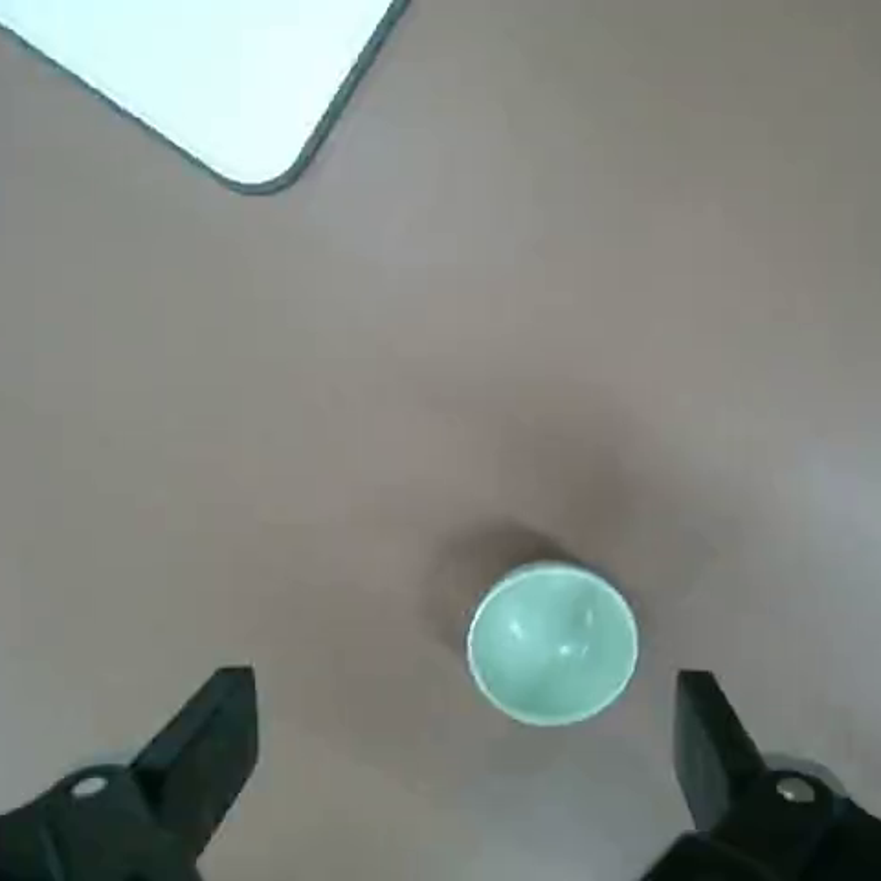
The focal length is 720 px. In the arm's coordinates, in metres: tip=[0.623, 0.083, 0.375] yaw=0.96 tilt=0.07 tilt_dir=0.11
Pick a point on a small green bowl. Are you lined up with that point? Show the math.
Small green bowl: at (555, 645)
Spot straight below the gripper: (483, 430)
Error right in the image ≈ 0.053 m
Error up in the image ≈ -0.163 m
Image right, in the arm's axes = (cos(yaw), sin(yaw)) = (cos(0.96), sin(0.96)) = (0.574, 0.819)
Image up, in the arm's axes = (-sin(yaw), cos(yaw)) = (-0.819, 0.574)
Move = error right × image right + error up × image up = 0.053 × (0.574, 0.819) + (-0.163) × (-0.819, 0.574) = (0.164, -0.050) m
Goal = tip + move = (0.623, 0.083) + (0.164, -0.050) = (0.787, 0.033) m
Distance to move = √(0.164² + (-0.050)²) = 0.171 m
Lined up (within 0.02 m)? 0.171 ≥ 0.02, so no
